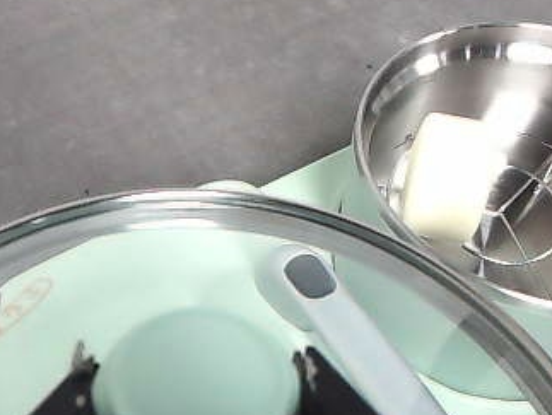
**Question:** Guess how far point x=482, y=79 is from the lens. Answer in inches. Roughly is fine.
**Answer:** 16in

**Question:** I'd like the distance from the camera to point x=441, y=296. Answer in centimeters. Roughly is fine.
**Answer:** 17cm

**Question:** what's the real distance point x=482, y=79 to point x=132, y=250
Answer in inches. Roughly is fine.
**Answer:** 11in

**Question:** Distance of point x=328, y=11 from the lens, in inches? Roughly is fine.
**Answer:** 24in

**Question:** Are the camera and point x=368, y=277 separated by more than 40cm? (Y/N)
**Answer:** N

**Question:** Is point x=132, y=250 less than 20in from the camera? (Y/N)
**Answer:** Y

